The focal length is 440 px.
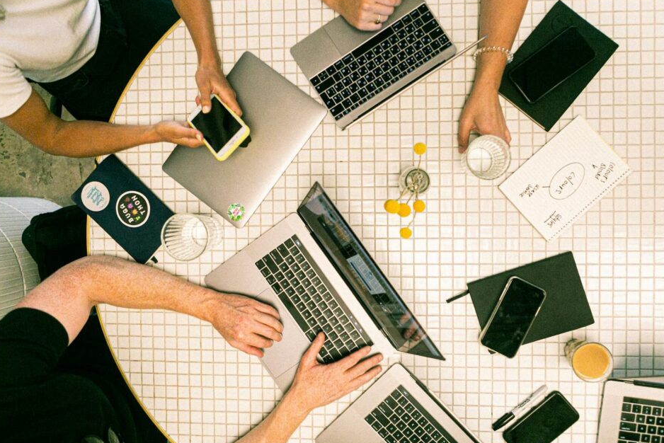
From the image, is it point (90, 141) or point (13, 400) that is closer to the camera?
point (13, 400)

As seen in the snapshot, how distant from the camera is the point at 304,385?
1.10 m

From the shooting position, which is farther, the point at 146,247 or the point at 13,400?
the point at 146,247

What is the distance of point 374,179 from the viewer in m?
1.14

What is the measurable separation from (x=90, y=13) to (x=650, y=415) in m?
1.74

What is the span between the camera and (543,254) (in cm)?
109

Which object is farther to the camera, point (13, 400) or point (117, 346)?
point (117, 346)

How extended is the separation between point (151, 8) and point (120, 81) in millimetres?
244

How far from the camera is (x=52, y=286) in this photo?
1.14 metres

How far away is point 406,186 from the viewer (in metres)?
1.09

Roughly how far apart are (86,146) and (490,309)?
114cm

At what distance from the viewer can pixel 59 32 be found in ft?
3.71

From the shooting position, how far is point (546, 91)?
41.4 inches

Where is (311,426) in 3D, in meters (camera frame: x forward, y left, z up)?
(1.16, 0.05, -0.54)

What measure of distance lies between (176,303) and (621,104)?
1.22 meters

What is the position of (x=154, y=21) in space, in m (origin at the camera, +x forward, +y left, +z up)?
(1.36, 0.55, 0.62)

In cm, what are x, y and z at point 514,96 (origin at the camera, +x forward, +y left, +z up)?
(108, -45, 31)

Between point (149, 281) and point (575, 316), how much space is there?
1080 millimetres

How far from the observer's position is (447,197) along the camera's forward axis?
111cm

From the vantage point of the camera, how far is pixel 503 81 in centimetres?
108

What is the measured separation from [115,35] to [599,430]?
5.53 ft
